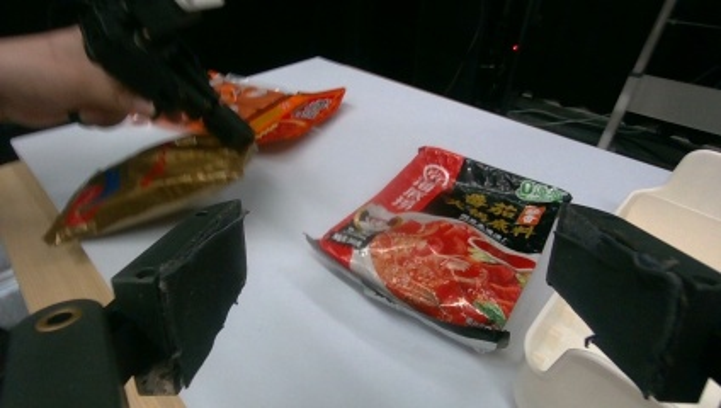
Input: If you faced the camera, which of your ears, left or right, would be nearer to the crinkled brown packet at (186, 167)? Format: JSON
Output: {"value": "right"}
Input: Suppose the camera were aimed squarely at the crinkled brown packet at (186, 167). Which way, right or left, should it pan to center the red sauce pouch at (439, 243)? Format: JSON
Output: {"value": "right"}
